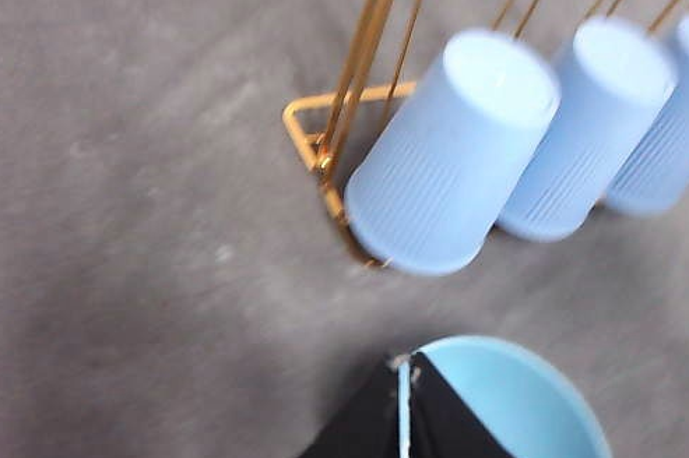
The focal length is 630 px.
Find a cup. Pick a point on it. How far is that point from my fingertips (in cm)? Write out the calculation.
Where the fingertips would meet: at (409, 373), depth ≈ 12.3 cm
Cup: at (432, 185), depth ≈ 30.1 cm
Forward = object depth − fingertip depth = 30.1 − 12.3 = 17.8 cm
Right of the fingertips ≈ 1.2 cm
Down from the fingertips ≈ -4.7 cm
Straight-line distance = √(forward² + right² + down²) = √(17.8² + 1.2² + (-4.7)²) = 18.4 cm
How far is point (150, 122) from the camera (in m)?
0.395
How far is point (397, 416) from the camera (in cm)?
10.4
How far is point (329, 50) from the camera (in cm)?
47.5
